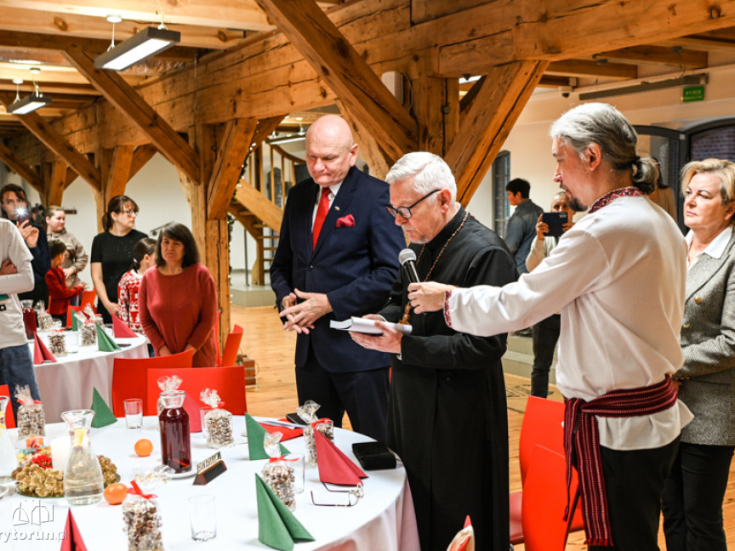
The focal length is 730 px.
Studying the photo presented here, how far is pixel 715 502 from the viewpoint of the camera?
2611 millimetres

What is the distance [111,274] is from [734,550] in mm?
4829

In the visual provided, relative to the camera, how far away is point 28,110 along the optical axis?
9.34 meters

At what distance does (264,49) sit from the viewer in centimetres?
674

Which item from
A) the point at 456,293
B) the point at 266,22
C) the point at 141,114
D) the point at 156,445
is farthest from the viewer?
the point at 141,114

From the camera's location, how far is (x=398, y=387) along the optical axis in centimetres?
248

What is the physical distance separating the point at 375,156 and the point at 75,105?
874cm

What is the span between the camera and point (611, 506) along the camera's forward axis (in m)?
1.98

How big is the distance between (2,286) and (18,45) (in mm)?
4325

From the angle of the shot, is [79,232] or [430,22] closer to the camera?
[430,22]

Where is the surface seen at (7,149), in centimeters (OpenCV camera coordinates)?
(-729, -256, 1487)

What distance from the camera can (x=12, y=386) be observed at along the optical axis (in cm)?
392

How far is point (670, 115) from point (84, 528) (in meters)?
8.51

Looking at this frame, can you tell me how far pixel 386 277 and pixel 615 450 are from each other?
4.43 feet

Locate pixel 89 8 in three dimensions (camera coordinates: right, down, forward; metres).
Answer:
(-2.21, -2.12, 5.86)

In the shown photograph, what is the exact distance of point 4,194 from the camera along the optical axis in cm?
649

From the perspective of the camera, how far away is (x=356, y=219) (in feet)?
10.2

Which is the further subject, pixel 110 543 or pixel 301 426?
pixel 301 426

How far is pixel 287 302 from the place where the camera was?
10.3 feet

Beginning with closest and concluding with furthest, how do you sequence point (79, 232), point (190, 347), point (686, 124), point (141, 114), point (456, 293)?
point (456, 293)
point (190, 347)
point (141, 114)
point (686, 124)
point (79, 232)

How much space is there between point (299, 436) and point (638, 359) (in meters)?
1.23

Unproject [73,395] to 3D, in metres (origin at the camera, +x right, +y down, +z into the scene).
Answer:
(-1.72, 0.70, 4.30)

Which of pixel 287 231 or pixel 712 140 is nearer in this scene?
pixel 287 231
